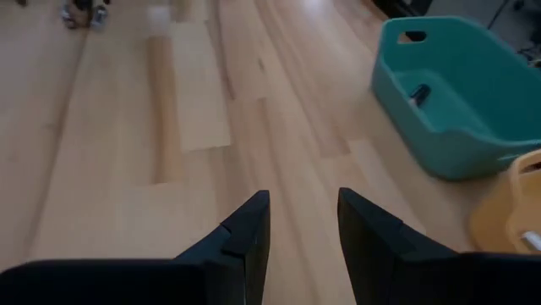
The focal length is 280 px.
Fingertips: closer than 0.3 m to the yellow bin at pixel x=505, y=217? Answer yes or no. Yes
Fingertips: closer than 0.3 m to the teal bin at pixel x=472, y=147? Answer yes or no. Yes
